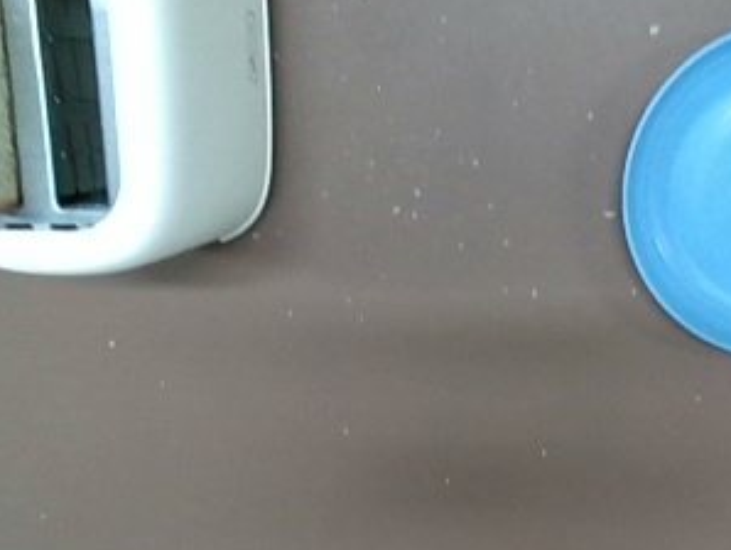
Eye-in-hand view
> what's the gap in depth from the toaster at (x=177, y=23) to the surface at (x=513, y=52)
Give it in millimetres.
105
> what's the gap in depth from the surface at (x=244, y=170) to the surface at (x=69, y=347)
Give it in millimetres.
109
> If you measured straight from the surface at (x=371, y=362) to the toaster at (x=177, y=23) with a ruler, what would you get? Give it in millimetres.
252
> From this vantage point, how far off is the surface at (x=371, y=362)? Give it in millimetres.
627
